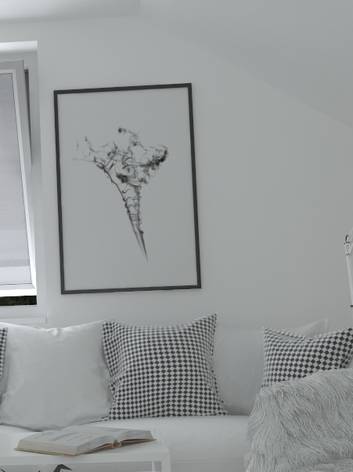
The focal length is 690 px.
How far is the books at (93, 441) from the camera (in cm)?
195.5
